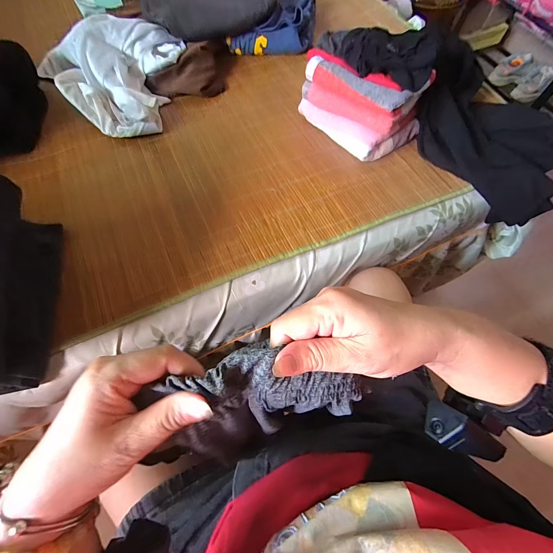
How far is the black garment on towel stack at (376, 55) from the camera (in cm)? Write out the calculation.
Opposite edges: (316, 46), (437, 54)
True size ≈ 20.8 cm
Size in the image = √((437 − 316)² + (54 − 46)²) = 121 px
Focal length ≈ 280 px
Distance = focal length × true size ÷ size in the image = 280 × 20.8 ÷ 121 = 48.1 cm
